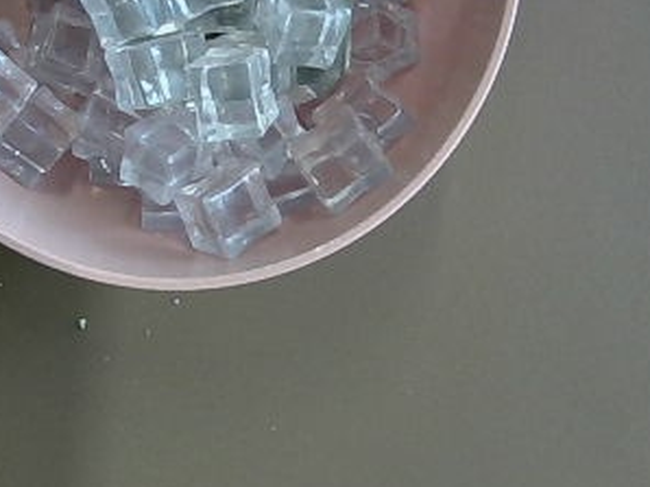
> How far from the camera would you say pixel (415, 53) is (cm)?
I'd estimate 34 centimeters.
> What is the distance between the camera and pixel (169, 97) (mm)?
I'd say 298 millimeters.
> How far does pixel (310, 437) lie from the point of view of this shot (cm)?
Maybe 40 centimeters.
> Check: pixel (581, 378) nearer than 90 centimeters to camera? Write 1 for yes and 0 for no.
1
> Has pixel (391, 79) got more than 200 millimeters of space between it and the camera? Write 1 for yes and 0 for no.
1
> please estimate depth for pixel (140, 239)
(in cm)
32 centimeters.
